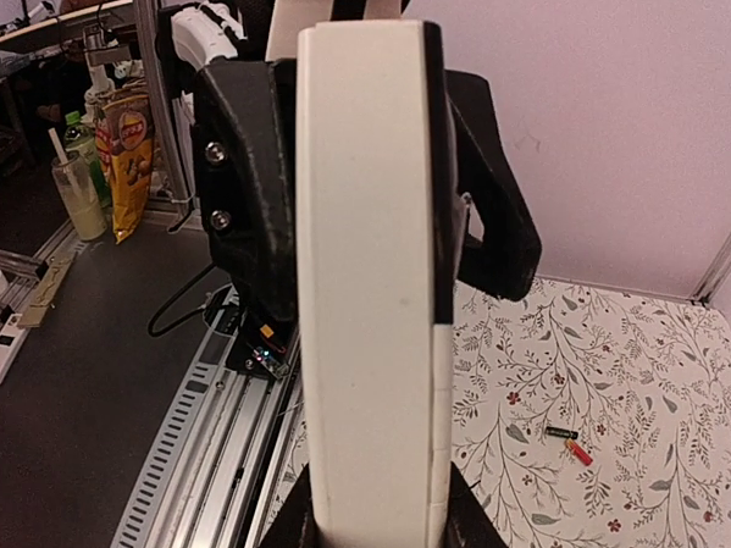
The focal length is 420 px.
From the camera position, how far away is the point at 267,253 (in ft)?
0.235

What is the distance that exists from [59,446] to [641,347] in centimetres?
82.3

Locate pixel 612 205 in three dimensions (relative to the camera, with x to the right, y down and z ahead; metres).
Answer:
(0.395, -0.108, 0.581)

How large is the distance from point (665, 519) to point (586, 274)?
45.0 cm

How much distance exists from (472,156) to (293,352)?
0.454 meters

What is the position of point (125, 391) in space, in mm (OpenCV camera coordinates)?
(-311, 152, 464)

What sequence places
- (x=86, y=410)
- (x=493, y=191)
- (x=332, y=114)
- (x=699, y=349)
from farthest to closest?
(x=699, y=349), (x=86, y=410), (x=493, y=191), (x=332, y=114)

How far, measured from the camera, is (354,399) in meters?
0.065

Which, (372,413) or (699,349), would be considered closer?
(372,413)

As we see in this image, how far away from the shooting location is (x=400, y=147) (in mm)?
61

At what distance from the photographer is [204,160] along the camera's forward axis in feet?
0.376

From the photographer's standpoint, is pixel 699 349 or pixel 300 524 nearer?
pixel 300 524

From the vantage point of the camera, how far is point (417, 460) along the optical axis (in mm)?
66

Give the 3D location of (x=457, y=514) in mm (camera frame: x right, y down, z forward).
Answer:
(17, 46, 70)

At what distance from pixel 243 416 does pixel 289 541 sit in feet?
1.404

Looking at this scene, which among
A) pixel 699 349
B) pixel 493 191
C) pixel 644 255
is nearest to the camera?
pixel 493 191

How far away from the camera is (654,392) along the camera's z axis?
476 millimetres

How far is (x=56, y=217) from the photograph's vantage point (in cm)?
197.9

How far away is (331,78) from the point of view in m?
0.060

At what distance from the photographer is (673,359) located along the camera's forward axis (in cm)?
51.4

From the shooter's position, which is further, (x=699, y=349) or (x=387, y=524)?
(x=699, y=349)

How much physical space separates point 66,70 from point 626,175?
12.299ft

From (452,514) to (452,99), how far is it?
0.346ft
